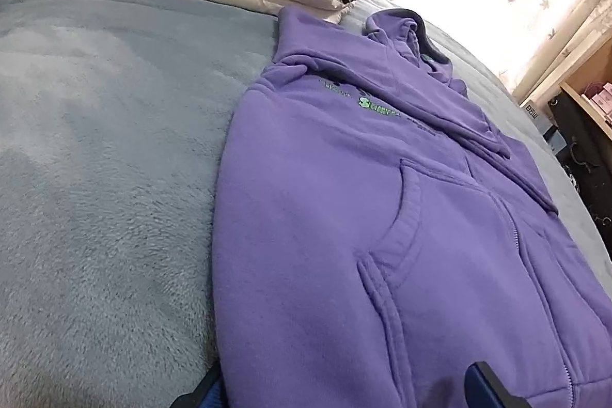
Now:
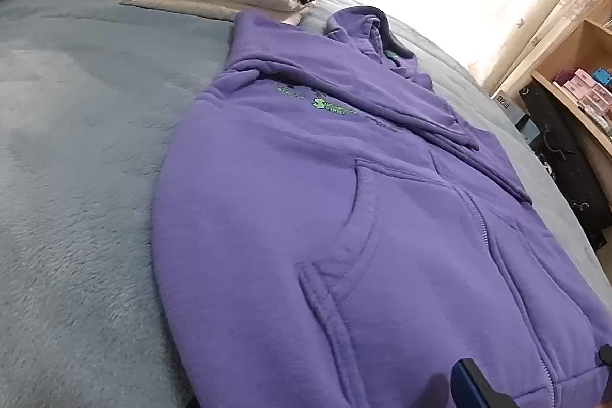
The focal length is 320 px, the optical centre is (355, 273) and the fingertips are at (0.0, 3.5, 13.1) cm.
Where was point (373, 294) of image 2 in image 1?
[420, 287]
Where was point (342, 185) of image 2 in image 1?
[389, 182]
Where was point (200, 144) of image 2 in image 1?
[259, 132]
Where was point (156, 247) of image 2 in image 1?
[219, 228]
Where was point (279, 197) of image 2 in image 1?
[337, 189]
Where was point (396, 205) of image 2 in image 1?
[438, 205]
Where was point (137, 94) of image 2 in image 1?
[188, 79]
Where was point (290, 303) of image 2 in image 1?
[346, 291]
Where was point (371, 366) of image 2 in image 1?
[416, 352]
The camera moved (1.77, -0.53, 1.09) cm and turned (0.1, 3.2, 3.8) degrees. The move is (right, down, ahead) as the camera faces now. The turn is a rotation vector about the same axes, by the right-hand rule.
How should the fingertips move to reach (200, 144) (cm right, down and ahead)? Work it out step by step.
In image 1: (259, 132)
Lens distortion: too large to triangulate
Estimated depth ~ 16.1 cm
Right of the camera ~ -9.2 cm
Down from the camera ~ -7.6 cm
From the fingertips = (right, down, depth) - fingertips = (-9.2, -7.6, 16.1) - (0.0, 3.5, 13.1) = (-9.2, -11.1, 3.0) cm
Between the fingers? no
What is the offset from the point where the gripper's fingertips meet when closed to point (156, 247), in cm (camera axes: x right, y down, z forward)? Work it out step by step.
In image 1: (219, 228)
Lens distortion: too large to triangulate
Estimated depth ~ 11.5 cm
Right of the camera ~ -8.4 cm
Down from the camera ~ -1.1 cm
From the fingertips = (right, down, depth) - fingertips = (-8.4, -1.1, 11.5) - (0.0, 3.5, 13.1) = (-8.4, -4.6, -1.6) cm
Between the fingers? no
